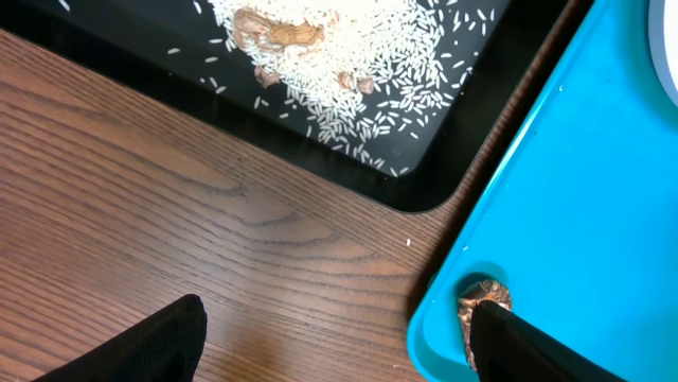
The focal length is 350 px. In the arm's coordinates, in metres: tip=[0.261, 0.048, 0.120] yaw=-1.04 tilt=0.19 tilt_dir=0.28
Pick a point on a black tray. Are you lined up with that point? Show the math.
Black tray: pixel (78, 37)
Spot straight below the gripper: (329, 190)
Gap right in the image: about -0.133 m
Gap up in the image: about 0.086 m
Image right, in the arm's axes = (cos(yaw), sin(yaw)) = (cos(-1.04), sin(-1.04)) = (0.506, -0.862)
Image up, in the arm's axes = (-sin(yaw), cos(yaw)) = (0.862, 0.506)
Move = gap right * image right + gap up * image up = -0.133 * (0.506, -0.862) + 0.086 * (0.862, 0.506) = (0.007, 0.158) m
New position = tip + move = (0.261, 0.048) + (0.007, 0.158) = (0.268, 0.206) m
Length of the move = sqrt(0.007^2 + 0.158^2) = 0.158 m
Lined up (within 0.02 m)? 0.158 >= 0.02, so no
